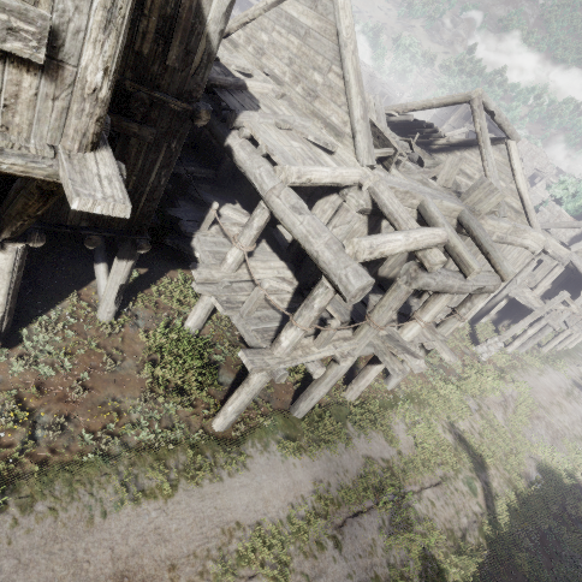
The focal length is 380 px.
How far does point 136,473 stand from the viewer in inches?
271

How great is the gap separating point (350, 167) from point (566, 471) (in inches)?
645

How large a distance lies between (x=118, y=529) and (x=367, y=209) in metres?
8.14

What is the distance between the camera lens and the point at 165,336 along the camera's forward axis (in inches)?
358

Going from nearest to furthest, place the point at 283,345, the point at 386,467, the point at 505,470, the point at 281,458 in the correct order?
the point at 283,345 → the point at 281,458 → the point at 386,467 → the point at 505,470

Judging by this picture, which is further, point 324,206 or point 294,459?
point 324,206

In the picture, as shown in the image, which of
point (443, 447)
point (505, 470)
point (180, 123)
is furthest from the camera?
point (505, 470)

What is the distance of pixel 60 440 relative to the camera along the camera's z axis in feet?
21.8

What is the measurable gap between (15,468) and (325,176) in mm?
7948

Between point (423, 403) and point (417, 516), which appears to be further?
point (423, 403)

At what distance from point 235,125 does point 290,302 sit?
4325 millimetres

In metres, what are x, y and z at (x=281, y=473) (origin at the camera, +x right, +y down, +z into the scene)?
(-0.23, 4.06, 8.57)

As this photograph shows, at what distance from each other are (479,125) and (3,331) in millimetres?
17721

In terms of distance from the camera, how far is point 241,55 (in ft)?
40.1

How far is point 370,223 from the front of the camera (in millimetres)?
10019

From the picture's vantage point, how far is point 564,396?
77.2 feet

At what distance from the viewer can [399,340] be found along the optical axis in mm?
10571

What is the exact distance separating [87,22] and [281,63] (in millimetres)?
9612

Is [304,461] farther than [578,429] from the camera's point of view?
No

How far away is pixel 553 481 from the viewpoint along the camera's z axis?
15222 millimetres

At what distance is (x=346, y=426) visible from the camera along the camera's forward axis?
10944 mm

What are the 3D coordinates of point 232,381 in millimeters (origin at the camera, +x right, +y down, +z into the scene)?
(-1538, 2354, 9858)

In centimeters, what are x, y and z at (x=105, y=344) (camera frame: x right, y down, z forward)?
(-430, 124, 851)
